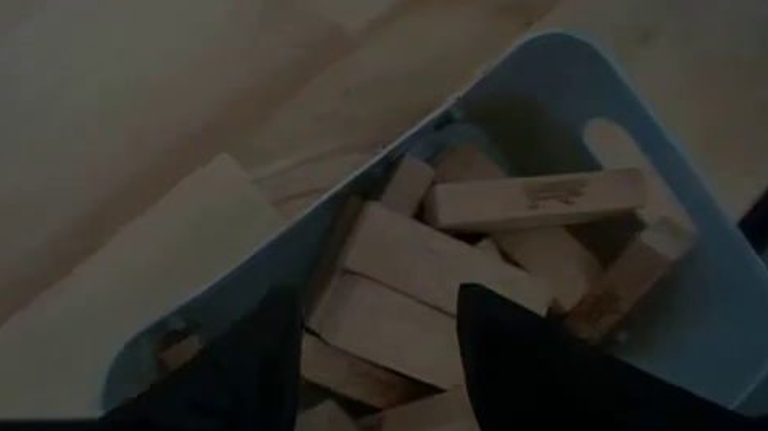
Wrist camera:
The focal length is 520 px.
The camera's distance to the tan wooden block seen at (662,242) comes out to 18.4 cm.
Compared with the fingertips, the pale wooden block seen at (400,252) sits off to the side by 1.2 cm to the right.
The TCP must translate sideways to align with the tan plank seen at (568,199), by 7.2 cm to the right.
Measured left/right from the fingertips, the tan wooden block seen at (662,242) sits 10.6 cm to the right.
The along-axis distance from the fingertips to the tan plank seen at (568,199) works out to 7.9 cm.
